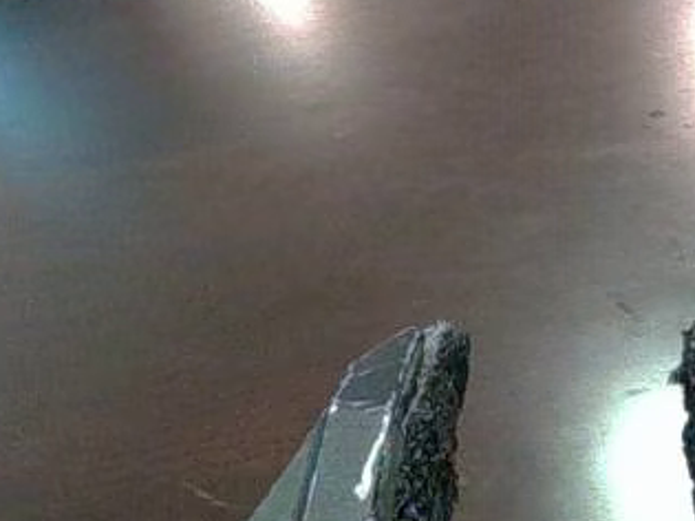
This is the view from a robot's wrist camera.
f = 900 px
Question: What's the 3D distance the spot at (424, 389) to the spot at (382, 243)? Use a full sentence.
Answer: Measured in 3D, the distance from the spot at (424, 389) to the spot at (382, 243) is 15.2 cm.

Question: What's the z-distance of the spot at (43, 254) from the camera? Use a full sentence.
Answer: Seen from the camera, the spot at (43, 254) lies at a depth of 29.5 cm.

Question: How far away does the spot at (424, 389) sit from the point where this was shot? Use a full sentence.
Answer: Looking through the camera, the spot at (424, 389) is about 9.5 cm away.

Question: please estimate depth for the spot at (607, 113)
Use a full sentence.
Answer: The depth of the spot at (607, 113) is 25.5 cm.

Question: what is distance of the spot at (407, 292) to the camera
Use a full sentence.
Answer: The spot at (407, 292) lies at roughly 22.9 cm from the camera.

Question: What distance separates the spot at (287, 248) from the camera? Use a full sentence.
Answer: The camera is separated from the spot at (287, 248) by 25.8 cm.

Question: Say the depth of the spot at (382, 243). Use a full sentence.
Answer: The spot at (382, 243) has a depth from the camera of 24.6 cm.

